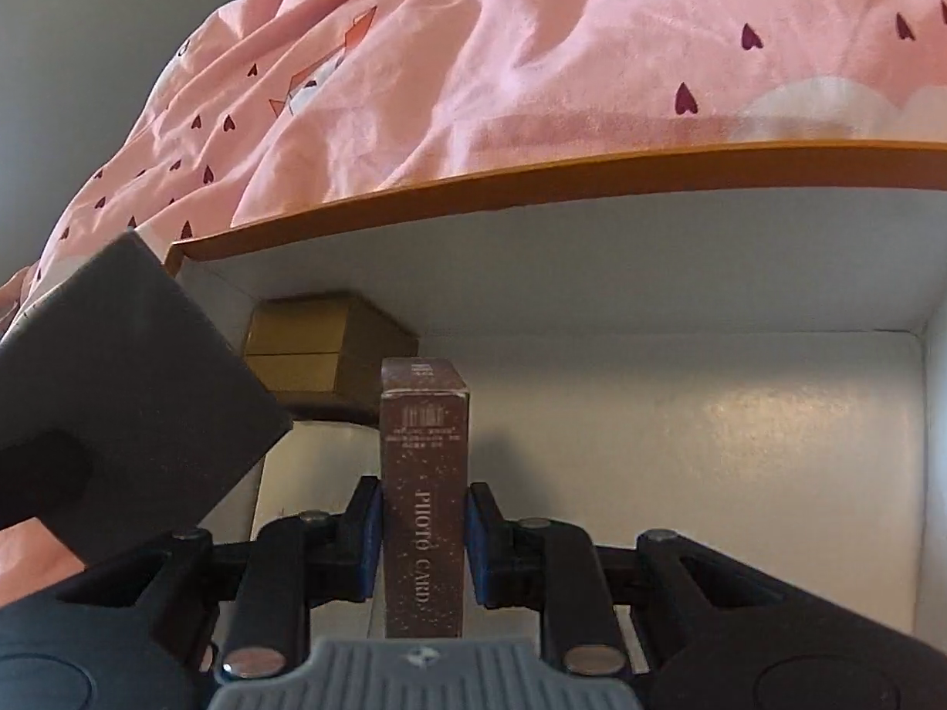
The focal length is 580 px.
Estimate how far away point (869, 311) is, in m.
0.16
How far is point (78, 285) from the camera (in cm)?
12.9
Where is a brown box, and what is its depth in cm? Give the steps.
Position in the image: (425, 399)
Edge pixels: (384, 497), (463, 497)
Size in the image = 463 - 384 = 79 px
True size ~ 1.7 cm
Depth = focal length * true size / size in the image = 580 * 1.7 / 79 = 12.5 cm
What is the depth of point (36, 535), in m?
0.26
